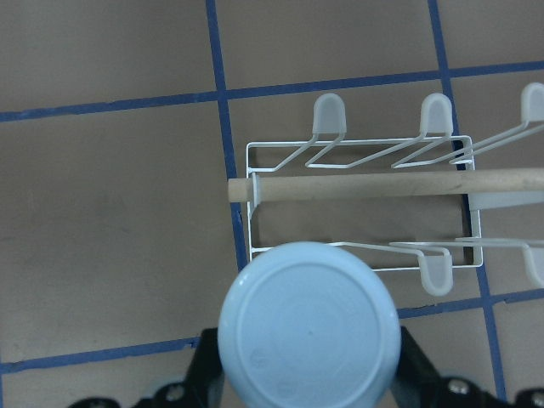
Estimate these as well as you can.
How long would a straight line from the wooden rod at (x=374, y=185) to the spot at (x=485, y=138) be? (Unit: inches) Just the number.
10.2
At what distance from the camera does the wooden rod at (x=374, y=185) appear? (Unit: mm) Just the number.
222
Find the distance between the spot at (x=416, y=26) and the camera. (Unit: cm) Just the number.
42.1
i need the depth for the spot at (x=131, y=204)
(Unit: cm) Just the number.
38.7
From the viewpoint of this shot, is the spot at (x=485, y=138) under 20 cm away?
No
